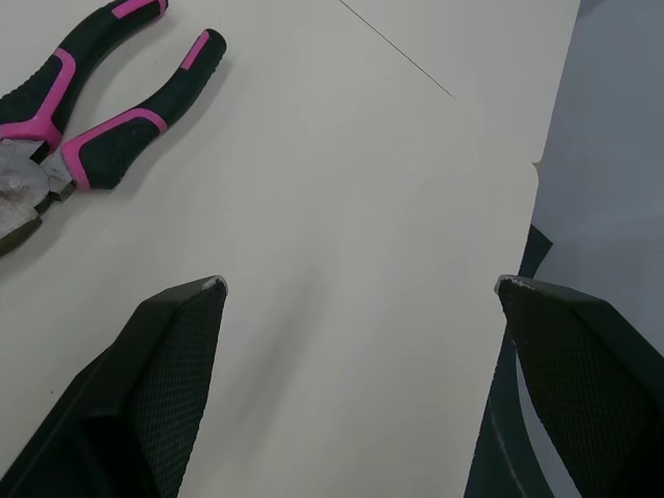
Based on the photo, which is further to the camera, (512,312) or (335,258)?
(335,258)

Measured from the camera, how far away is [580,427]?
0.069 metres

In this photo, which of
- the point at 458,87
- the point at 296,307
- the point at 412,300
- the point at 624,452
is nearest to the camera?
the point at 624,452

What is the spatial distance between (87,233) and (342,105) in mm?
148

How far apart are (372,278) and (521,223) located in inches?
5.29

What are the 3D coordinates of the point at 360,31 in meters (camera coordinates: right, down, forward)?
(0.018, -0.141, 0.254)

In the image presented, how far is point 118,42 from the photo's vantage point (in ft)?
0.585

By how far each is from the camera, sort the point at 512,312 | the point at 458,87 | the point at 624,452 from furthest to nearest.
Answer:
1. the point at 458,87
2. the point at 512,312
3. the point at 624,452

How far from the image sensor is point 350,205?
0.714 feet

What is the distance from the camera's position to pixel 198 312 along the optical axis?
82 millimetres

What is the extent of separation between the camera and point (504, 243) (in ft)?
0.879

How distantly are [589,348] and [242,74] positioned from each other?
0.643ft

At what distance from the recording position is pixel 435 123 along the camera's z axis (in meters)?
0.264

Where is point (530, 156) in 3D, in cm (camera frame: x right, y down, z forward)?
(15.1, -7.5, 30.4)

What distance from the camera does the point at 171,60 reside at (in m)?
0.189

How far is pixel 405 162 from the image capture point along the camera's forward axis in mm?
244

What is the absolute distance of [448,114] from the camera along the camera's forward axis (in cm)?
27.3

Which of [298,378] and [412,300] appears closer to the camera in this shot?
[298,378]

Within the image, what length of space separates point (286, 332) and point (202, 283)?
0.326ft

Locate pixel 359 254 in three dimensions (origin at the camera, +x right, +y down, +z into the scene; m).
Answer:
(0.015, 0.000, 0.214)

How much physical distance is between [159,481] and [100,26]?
183 mm

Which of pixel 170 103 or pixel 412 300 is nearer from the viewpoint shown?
pixel 170 103

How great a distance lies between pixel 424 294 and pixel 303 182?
0.300ft
